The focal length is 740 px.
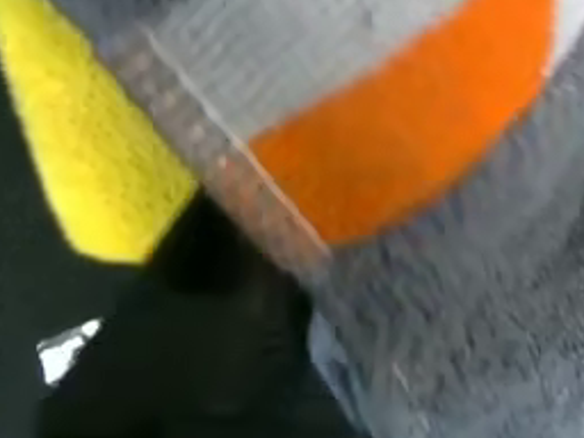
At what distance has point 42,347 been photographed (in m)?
0.184

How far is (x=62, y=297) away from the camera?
0.180 m

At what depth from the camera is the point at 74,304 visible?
182 millimetres

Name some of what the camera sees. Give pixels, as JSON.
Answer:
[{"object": "yellow towel", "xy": [80, 133]}]

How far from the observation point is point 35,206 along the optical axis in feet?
0.550

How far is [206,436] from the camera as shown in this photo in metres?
0.074

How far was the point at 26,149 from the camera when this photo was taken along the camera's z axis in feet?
0.529
